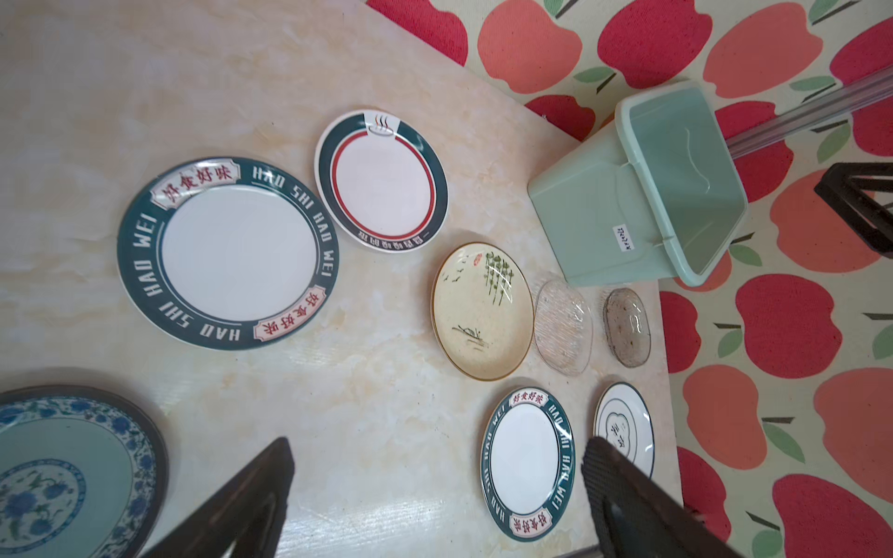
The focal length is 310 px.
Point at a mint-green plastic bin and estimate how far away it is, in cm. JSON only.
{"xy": [640, 202], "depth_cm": 42.3}
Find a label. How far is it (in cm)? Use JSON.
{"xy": [621, 233], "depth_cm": 46.2}
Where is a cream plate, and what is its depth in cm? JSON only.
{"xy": [482, 303], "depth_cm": 45.9}
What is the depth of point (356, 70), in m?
0.435
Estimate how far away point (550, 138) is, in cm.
63.8
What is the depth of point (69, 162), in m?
0.268
